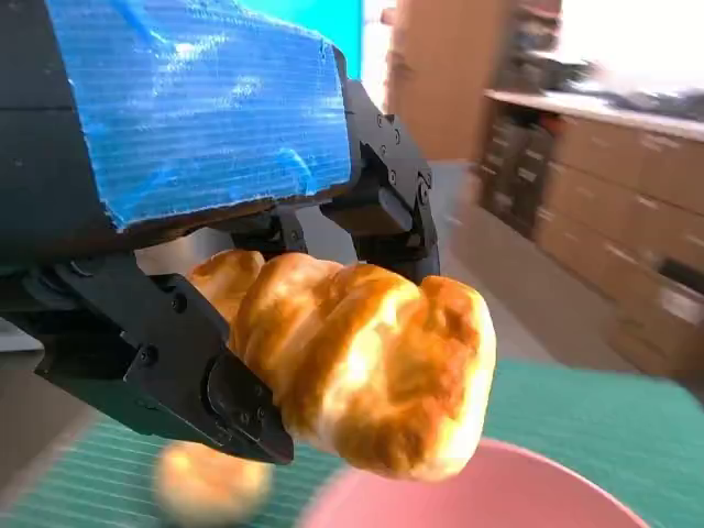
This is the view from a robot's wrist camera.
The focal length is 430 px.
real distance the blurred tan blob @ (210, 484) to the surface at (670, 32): 2.77 m
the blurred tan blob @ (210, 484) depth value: 0.29 m
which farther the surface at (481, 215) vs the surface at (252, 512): The surface at (481, 215)
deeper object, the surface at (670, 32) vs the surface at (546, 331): The surface at (670, 32)
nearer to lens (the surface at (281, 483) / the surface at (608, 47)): The surface at (281, 483)
